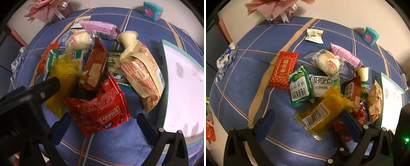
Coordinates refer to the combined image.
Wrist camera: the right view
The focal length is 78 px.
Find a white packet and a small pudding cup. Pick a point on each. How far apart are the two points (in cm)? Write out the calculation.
White packet: at (322, 85), depth ≈ 15.8 cm
Small pudding cup: at (363, 73), depth ≈ 17.2 cm
Gap across the image ≈ 12.7 cm
Depth gap = 17.2 - 15.8 = 1.4 cm
Distance = sqrt(gap across the image^2 + depth gap^2) = sqrt(12.7^2 + 1.4^2) = 12.8 cm
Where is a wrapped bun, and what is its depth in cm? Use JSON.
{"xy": [328, 62], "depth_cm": 15.3}
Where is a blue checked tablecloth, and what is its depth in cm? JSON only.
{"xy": [257, 79], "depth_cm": 18.5}
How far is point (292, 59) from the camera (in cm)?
19.9
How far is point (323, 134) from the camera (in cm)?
14.4
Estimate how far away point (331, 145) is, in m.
0.134
